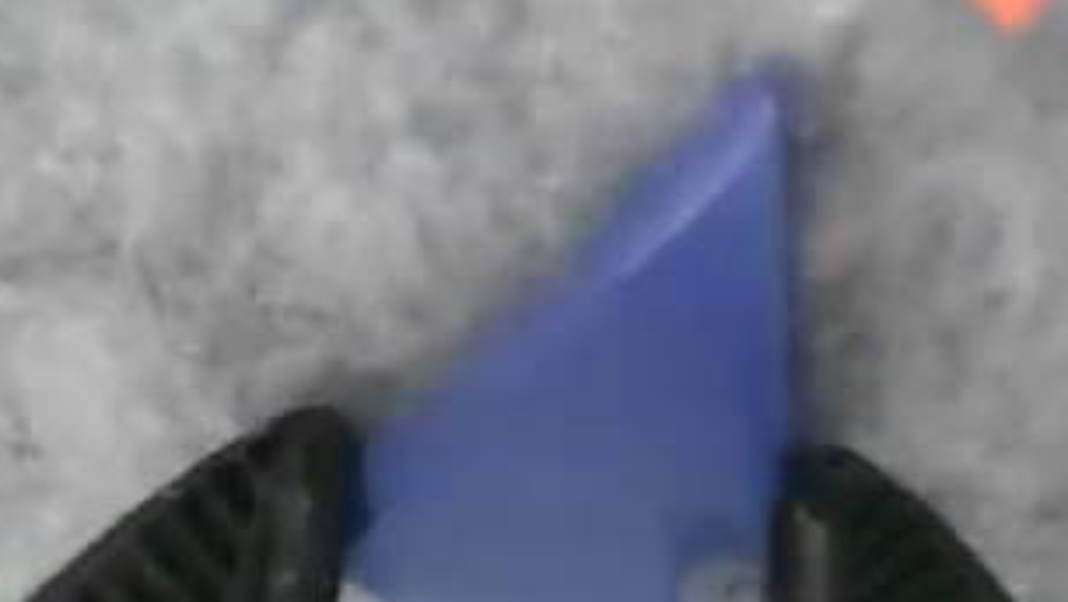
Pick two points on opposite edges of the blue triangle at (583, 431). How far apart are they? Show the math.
Real span: about 3.1 cm
Opposite edges: (388, 420), (790, 444)
Apparent span = sqrt((790 - 388)^2 + (444 - 420)^2) = 403 px
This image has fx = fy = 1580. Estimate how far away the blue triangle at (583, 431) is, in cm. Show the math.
Distance from the camera = focal length * real span / apparent span = 1580 * 3.1 / 403 = 12.2 cm
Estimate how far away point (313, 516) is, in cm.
11.5
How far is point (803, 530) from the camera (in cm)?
11.3
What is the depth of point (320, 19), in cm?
11.1
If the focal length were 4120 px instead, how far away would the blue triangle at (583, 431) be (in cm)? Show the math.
Distance from the camera = focal length * real span / apparent span = 4120 * 3.1 / 403 = 31.7 cm
